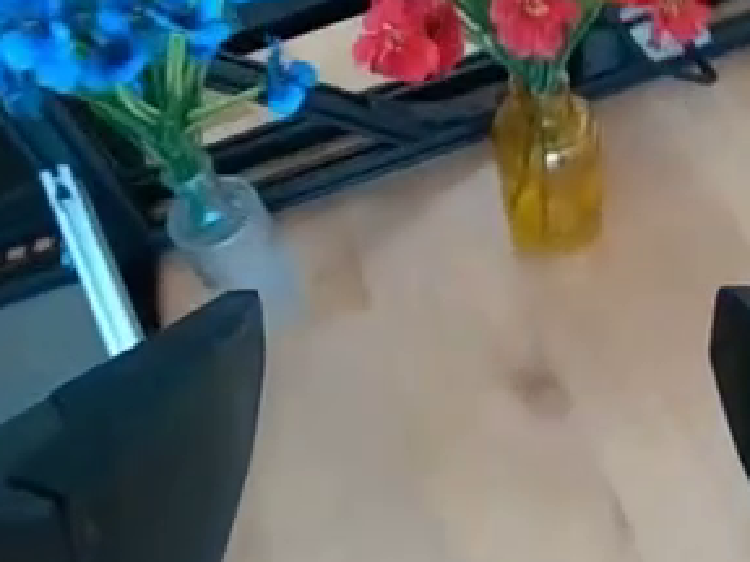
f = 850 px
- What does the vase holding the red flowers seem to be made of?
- It seems to be made of see-through tinted glass.
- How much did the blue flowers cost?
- Can't tell from the photo.
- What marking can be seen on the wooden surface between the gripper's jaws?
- There is a dark brown, knot-like spot on the pale wood.
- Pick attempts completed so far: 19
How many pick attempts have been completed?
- 19 pick attempts
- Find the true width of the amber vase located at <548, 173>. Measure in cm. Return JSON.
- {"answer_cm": 6.0}
